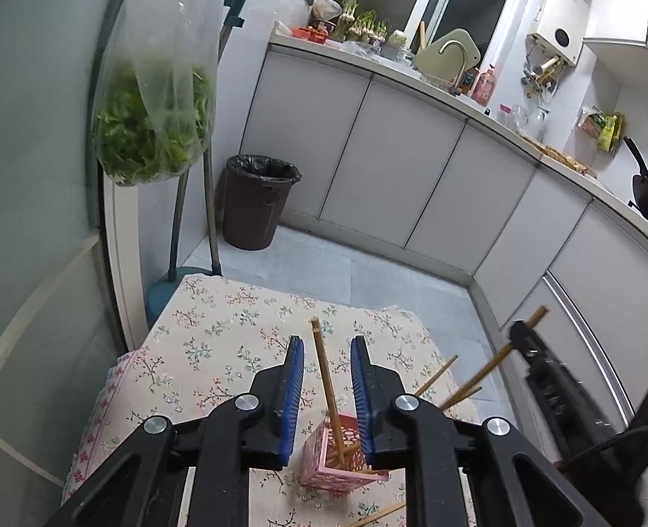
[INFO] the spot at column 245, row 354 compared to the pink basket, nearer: The pink basket.
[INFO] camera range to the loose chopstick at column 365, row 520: 10.7 inches.
